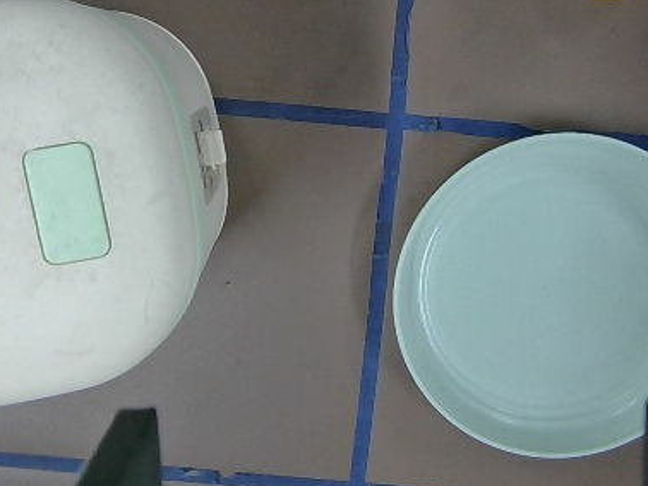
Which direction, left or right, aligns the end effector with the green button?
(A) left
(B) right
(A)

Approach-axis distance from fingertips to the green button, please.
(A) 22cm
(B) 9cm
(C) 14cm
(C)

